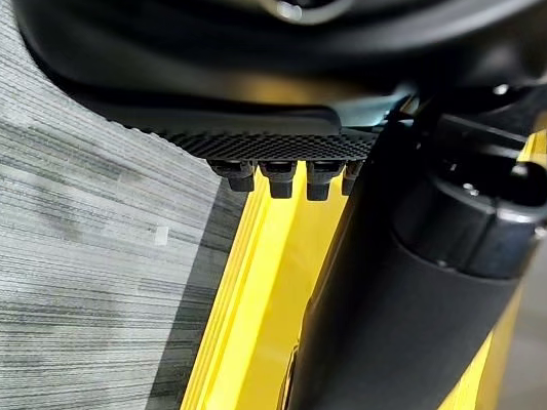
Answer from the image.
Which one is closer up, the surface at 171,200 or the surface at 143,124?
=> the surface at 143,124
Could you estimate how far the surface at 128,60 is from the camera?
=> 53 mm
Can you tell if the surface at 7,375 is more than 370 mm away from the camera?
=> yep
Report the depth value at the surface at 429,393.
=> 73 mm
